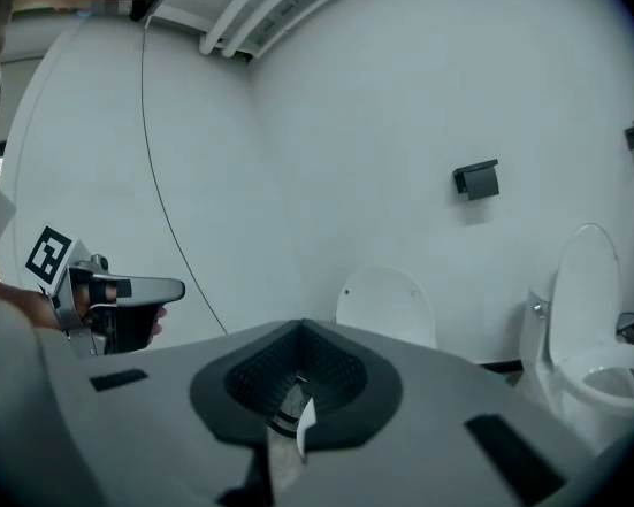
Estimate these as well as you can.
For this image, is the camera closer to the lid seen at (387, 300) or not, when compared with the spot at pixel (245, 127)? Answer: Yes.
Is the spot at pixel (213, 140) more in the foreground than the spot at pixel (404, 330)? Answer: No.
Pick the farther one: the spot at pixel (335, 210) or the spot at pixel (231, 276). Answer: spot at pixel (335, 210)
What's the range from the camera to the spot at pixel (364, 247), in cm? Answer: 94.1
From the camera, how far is the spot at pixel (214, 106), in cm? Answer: 77.9
